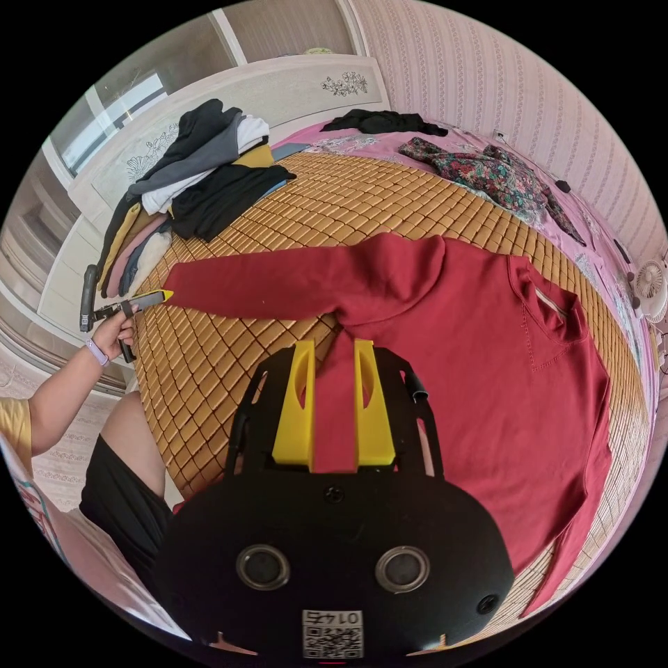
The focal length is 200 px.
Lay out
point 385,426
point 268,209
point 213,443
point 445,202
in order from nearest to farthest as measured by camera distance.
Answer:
point 385,426, point 213,443, point 445,202, point 268,209

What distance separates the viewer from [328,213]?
0.36 m

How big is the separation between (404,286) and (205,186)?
21.36 inches

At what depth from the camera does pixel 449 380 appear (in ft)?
0.69

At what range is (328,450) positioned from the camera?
19.6cm

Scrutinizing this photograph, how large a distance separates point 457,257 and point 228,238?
19.68 inches

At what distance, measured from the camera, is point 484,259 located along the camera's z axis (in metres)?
0.25

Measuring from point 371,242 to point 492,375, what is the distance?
0.812 ft

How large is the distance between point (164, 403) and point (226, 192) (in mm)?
515

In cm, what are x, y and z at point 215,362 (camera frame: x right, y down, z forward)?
(-19.0, 3.6, 27.8)

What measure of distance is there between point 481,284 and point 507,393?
0.16 m

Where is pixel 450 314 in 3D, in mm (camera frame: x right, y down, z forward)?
(158, -36, 237)

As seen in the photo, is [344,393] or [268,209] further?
[268,209]

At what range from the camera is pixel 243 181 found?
385 mm

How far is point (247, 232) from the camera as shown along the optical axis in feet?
1.30

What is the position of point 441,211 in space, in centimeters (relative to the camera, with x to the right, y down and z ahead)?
(22.9, -27.6, 32.7)

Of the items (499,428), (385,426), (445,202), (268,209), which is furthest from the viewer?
(268,209)

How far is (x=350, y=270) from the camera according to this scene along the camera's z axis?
27.1cm

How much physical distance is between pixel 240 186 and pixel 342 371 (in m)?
0.54

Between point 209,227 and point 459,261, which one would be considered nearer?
point 459,261

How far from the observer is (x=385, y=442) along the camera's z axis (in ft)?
0.20

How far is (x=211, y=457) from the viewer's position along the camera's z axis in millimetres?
227

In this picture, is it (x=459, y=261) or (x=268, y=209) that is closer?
(x=459, y=261)
